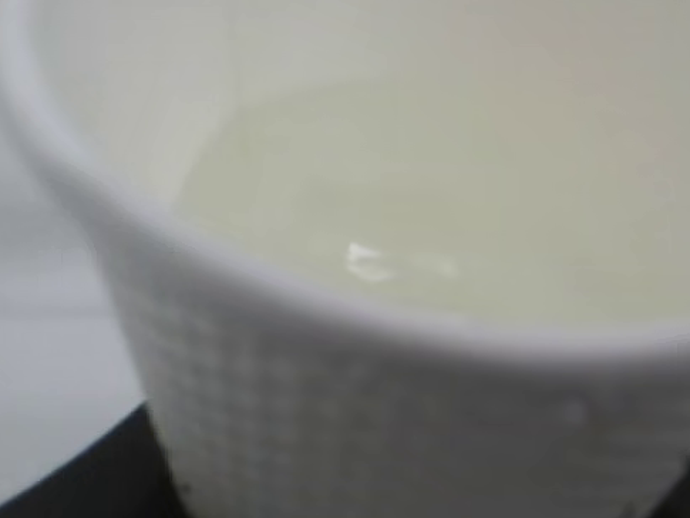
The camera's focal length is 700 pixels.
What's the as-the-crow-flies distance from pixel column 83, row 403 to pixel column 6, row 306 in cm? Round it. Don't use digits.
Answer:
eight centimetres
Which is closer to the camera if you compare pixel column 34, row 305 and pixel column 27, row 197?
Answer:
pixel column 34, row 305
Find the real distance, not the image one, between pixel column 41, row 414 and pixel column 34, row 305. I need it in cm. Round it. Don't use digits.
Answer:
seven centimetres
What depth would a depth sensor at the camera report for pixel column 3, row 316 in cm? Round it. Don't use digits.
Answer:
thirty-eight centimetres
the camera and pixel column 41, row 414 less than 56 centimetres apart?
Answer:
yes
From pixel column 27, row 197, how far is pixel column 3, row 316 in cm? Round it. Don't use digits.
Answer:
eleven centimetres
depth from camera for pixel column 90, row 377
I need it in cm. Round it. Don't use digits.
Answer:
thirty-five centimetres
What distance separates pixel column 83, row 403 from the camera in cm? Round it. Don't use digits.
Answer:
thirty-four centimetres
